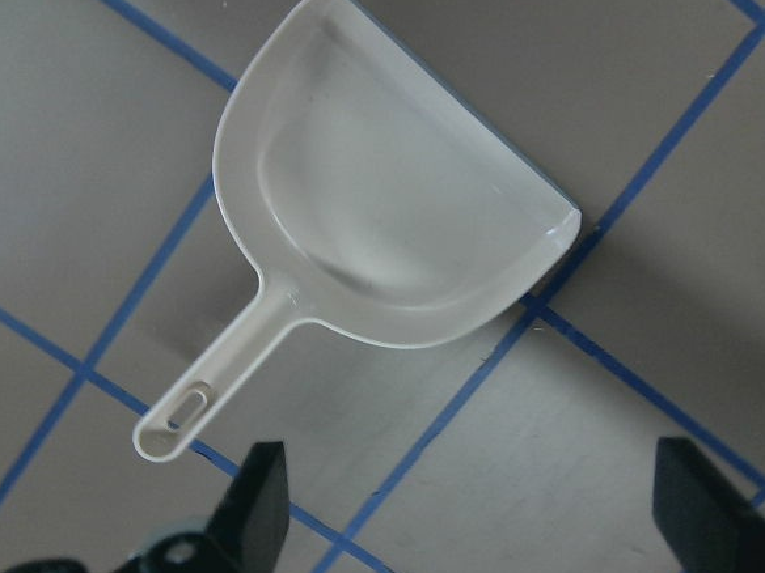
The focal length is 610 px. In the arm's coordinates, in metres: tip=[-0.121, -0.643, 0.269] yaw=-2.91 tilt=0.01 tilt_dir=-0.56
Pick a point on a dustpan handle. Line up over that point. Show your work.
Dustpan handle: at (174, 421)
Where the gripper would land: (454, 272)
Offset right in the image ≈ -0.184 m
Offset up in the image ≈ -0.088 m
Image right, in the arm's axes = (cos(yaw), sin(yaw)) = (cos(-2.91), sin(-2.91)) = (-0.973, -0.230)
Image up, in the arm's axes = (-sin(yaw), cos(yaw)) = (0.230, -0.973)
Move = offset right * image right + offset up * image up = -0.184 * (-0.973, -0.230) + (-0.088) * (0.230, -0.973) = (0.159, 0.128) m
New position = tip + move = (-0.121, -0.643) + (0.159, 0.128) = (0.038, -0.515) m
Distance to move = sqrt(0.159^2 + 0.128^2) = 0.204 m
Lined up before the move (within 0.02 m)? 0.204 >= 0.02, so no
